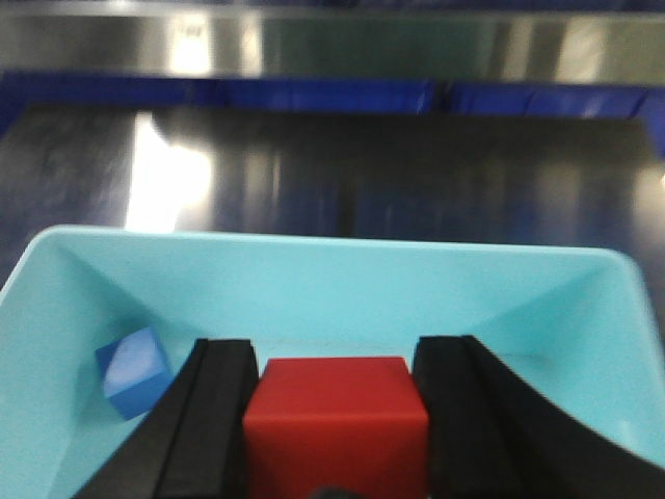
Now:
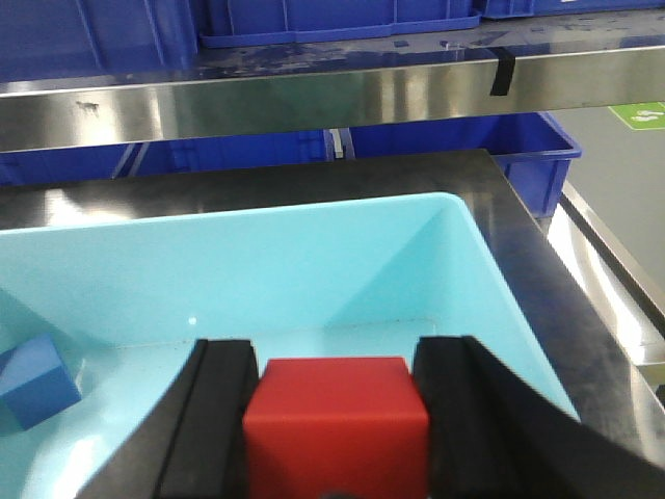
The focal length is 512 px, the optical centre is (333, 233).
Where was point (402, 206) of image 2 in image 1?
[548, 260]
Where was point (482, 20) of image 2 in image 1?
out of view
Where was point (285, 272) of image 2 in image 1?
[394, 300]
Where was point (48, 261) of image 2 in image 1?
[150, 259]
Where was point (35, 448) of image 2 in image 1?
hidden
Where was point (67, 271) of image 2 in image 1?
[168, 270]
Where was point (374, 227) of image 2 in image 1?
[508, 275]
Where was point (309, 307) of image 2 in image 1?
[412, 330]
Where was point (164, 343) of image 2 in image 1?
[258, 337]
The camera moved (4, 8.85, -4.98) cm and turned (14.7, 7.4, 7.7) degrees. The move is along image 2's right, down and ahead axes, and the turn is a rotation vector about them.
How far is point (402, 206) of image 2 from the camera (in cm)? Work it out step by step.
In image 1: (548, 260)
Lens distortion: small
Corrected for the turn = (548, 260) rotated by (-14.7, -7.4, -7.7) degrees = (491, 367)
Parallax in y = 367 - 206 = 161 px
Pixels from centre = 367 - 233 = 134 px
Depth = (focal length * move down - pixels from centre * move ahead) / parallax = (512 * 8.85 - 134 * (-4.98)) / 161 = (4531.2 - (-667.32)) / 161 = 5198.52 / 161 = 32.3 cm
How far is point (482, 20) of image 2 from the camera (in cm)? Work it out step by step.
In image 1: out of view, so can't triangulate
Depth ≈ 70.9 cm
